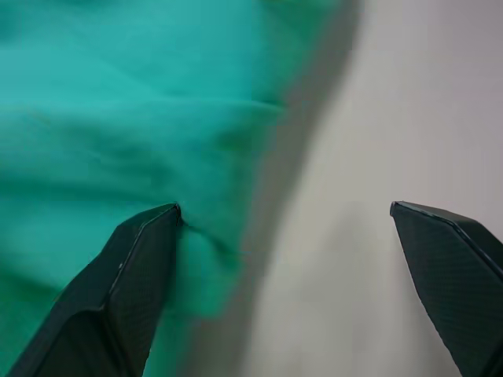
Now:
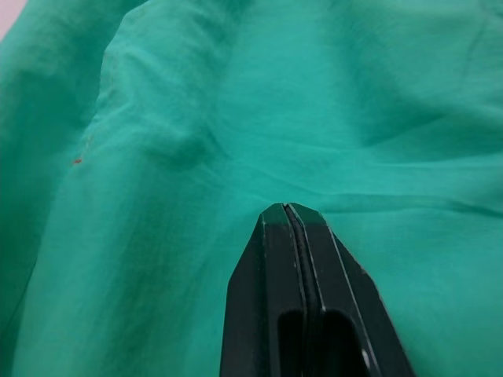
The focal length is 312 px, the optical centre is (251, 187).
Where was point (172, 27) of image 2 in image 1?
out of view
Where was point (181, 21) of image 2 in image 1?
out of view
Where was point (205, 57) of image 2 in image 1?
out of view
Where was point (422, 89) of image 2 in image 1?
out of view
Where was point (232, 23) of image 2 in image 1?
out of view
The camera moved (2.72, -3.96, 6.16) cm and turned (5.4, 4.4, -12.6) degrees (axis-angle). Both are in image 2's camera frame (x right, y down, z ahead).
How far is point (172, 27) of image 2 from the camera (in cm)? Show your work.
Match in image 1: out of view, so can't triangulate
Estimated depth ≈ 11.9 cm
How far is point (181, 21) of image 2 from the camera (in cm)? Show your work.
Match in image 1: out of view, so can't triangulate
Estimated depth ≈ 12.2 cm
